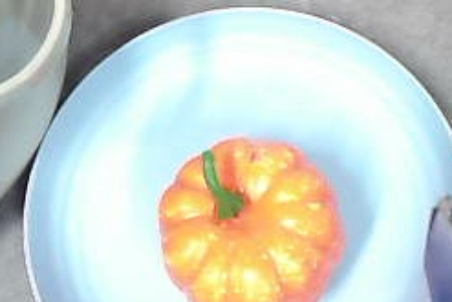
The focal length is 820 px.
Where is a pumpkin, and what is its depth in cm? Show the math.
Location: (249, 233)
Edges: (176, 284), (328, 179)
Span in the image = √((328 − 176)² + (284 − 179)²) = 185 px
Real span ≈ 7.5 cm
Depth = focal length × real span / span in the image = 820 × 7.5 / 185 = 33.2 cm
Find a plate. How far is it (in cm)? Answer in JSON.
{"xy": [355, 112], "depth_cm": 39.9}
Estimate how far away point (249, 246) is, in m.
0.327
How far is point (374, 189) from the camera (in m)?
0.385
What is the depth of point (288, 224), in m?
0.329
